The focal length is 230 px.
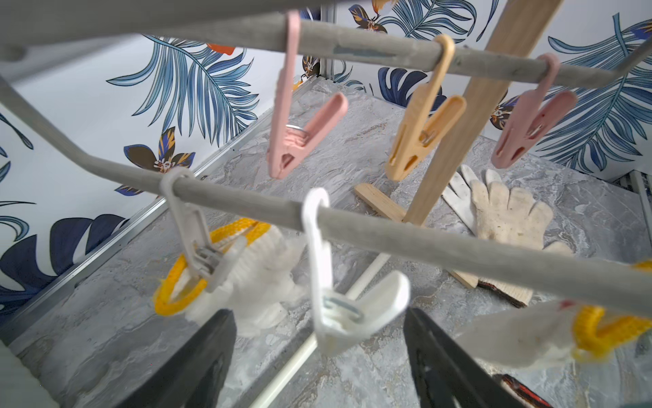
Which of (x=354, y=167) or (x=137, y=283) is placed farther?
(x=354, y=167)

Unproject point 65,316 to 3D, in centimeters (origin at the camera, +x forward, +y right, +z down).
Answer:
(29.7, -33.3, 15.1)

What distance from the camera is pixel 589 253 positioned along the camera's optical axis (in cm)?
36.1

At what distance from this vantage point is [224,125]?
49.1 centimetres

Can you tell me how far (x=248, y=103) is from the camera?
52.2 centimetres

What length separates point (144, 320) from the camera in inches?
11.65

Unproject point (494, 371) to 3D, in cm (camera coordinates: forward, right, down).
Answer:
(27.2, 20.7, 19.9)

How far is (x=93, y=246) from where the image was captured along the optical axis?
36.8cm

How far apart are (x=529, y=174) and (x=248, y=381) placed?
22.97 inches

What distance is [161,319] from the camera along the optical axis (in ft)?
0.972

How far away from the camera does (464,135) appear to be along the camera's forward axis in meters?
0.218

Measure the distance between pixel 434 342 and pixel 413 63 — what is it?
0.104 m

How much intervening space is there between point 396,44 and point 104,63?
1.231ft

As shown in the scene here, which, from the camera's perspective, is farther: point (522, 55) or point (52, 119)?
point (52, 119)

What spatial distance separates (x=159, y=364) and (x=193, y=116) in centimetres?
36.1

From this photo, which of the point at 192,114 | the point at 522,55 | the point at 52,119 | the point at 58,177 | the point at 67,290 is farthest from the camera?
the point at 192,114

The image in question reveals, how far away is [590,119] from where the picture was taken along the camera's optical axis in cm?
46.2
